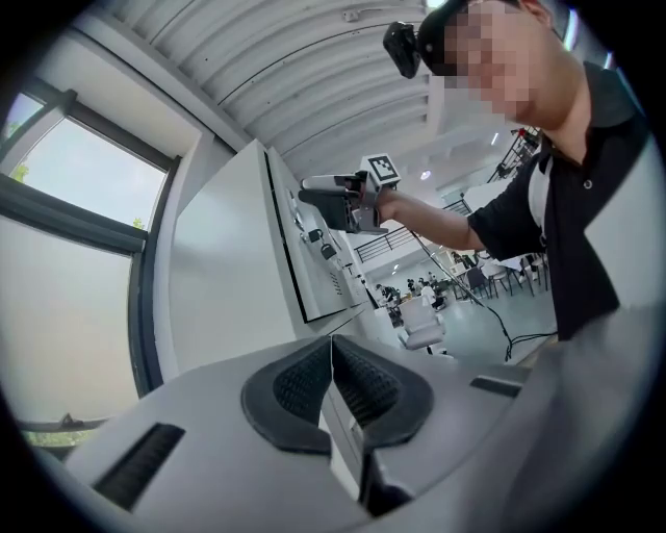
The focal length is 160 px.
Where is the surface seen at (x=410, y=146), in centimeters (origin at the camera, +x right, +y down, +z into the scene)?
(92.2, -139.6, 149.3)

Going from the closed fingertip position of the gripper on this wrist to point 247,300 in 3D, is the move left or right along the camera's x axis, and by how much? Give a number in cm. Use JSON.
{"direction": "left", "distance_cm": 13.8}

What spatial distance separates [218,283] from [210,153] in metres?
1.122

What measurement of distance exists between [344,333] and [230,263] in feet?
0.901

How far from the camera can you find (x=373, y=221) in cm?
28.6

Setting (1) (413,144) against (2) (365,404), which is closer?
(2) (365,404)

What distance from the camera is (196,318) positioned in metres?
0.267

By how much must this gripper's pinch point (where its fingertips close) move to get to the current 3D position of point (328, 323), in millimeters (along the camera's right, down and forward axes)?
(-16, 58, 175)

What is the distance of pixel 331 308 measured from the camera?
0.283 metres

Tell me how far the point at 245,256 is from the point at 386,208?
26.9 centimetres

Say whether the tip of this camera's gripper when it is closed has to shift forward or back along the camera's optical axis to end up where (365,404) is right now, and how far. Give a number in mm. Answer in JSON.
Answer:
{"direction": "back", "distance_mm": 38}

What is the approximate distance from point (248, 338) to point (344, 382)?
180 mm

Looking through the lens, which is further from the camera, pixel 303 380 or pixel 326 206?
pixel 326 206

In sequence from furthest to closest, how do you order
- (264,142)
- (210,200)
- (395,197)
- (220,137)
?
(264,142), (220,137), (210,200), (395,197)

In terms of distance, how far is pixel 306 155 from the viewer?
1473 mm

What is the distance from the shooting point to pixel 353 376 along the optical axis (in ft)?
0.271

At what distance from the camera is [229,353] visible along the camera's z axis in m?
0.215

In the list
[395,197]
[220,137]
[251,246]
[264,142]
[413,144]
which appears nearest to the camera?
[251,246]

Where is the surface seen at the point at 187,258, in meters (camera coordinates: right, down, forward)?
(-0.379, -0.014, 0.326)

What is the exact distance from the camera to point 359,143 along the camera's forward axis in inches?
58.63

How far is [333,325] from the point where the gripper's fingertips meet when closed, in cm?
20.5

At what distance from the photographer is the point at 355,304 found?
20.24 inches

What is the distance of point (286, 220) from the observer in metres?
0.270

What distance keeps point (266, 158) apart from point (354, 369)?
1.479ft

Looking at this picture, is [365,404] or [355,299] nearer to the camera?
[365,404]

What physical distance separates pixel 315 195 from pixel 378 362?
0.934 feet

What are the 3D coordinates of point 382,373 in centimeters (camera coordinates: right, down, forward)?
(2.4, 5.3, 6.5)
